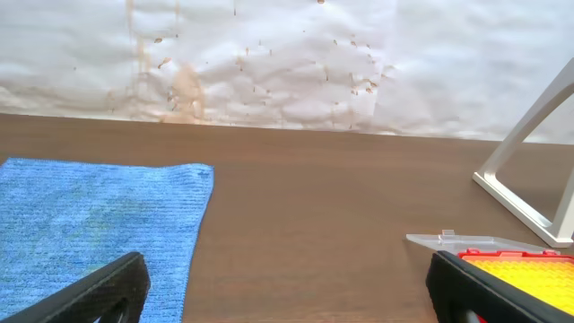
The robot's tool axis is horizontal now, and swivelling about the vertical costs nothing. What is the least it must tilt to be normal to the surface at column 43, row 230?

approx. 89 deg

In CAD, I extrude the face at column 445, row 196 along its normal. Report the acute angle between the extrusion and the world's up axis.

approx. 0 deg

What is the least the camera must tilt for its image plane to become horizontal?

approx. 60 deg

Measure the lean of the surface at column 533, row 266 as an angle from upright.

approx. 82 deg

